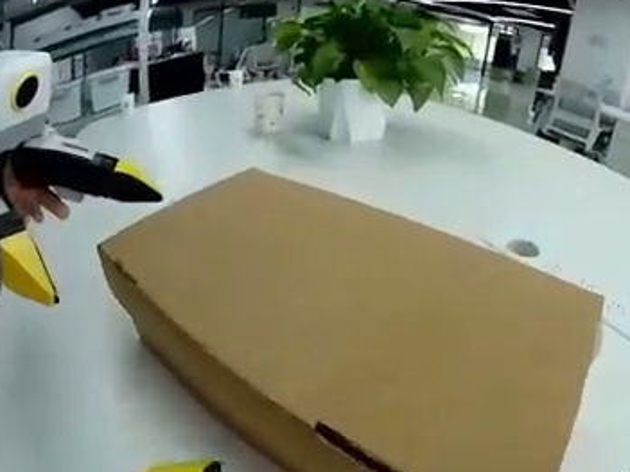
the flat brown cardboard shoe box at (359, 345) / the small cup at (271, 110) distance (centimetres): 73.7
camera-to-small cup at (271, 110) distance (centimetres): 80.3
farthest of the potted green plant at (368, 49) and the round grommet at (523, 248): potted green plant
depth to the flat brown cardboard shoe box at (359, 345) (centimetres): 15.1
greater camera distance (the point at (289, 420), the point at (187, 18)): point at (187, 18)
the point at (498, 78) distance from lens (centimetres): 528.0
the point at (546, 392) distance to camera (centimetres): 11.8
